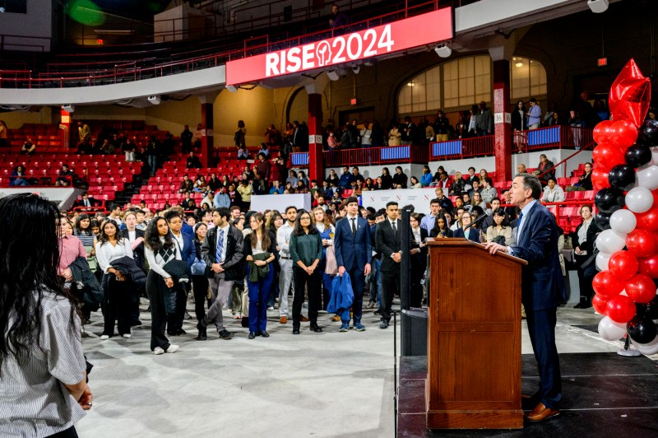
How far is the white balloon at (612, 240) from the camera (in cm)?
523.4
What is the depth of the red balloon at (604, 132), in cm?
543.0
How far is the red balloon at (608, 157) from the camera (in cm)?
536.7
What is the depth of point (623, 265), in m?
5.059
